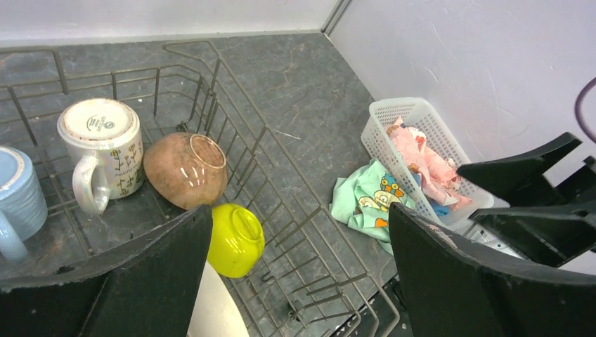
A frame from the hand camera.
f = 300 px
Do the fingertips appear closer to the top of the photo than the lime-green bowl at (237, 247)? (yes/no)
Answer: Yes.
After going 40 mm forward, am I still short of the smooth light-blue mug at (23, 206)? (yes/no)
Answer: Yes.
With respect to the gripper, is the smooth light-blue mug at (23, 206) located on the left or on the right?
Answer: Left.
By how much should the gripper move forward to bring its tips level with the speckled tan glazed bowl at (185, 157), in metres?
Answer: 0.198 m.
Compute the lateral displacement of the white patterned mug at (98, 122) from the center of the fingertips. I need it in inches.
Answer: 9.8 in to the left.
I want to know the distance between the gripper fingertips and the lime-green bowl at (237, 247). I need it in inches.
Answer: 11.2 in.
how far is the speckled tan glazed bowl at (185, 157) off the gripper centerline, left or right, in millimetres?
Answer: 159 mm to the left.
